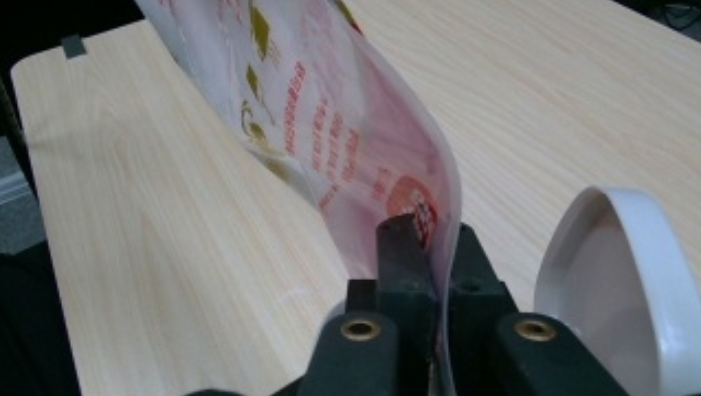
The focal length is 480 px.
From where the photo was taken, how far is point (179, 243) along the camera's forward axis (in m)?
0.350

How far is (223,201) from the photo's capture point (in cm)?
37.3

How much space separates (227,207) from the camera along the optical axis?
0.368 meters

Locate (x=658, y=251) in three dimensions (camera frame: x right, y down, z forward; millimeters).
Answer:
(69, 12, 102)

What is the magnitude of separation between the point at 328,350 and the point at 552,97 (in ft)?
1.354

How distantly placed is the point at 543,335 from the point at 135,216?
0.359 m

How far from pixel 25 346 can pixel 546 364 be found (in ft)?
1.475

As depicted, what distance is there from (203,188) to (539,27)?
0.373 metres

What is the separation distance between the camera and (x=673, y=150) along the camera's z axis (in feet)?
1.193

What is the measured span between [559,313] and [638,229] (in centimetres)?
5.9

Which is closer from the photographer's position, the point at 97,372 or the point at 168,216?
the point at 97,372

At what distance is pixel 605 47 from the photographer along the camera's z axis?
46.3 centimetres

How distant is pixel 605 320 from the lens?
124 mm

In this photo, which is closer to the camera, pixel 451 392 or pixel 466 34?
pixel 451 392

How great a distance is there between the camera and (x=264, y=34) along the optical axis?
0.529ft

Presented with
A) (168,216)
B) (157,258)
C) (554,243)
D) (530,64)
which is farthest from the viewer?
(530,64)

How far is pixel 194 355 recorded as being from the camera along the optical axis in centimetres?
29.1

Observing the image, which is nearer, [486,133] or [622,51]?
[486,133]

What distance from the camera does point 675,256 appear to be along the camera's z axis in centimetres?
10.0

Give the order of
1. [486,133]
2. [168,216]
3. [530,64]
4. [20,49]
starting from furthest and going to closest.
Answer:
[20,49] > [530,64] > [486,133] > [168,216]

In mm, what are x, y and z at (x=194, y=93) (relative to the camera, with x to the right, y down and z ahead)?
(-148, -99, 470)

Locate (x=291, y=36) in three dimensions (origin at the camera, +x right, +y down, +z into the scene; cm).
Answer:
(-1.8, -4.9, 15.0)

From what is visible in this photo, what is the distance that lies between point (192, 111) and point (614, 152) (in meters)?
0.367
